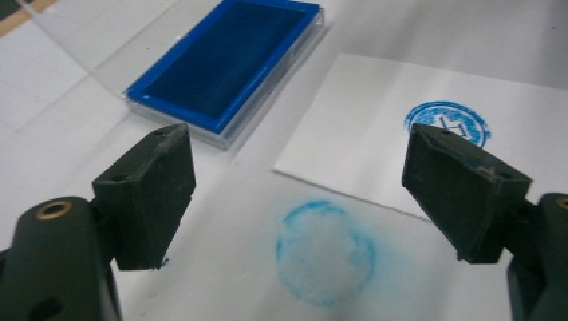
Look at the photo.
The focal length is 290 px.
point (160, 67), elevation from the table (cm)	1.5
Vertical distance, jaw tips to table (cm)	5.1
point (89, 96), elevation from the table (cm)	0.0
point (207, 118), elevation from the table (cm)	1.5
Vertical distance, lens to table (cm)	13.8
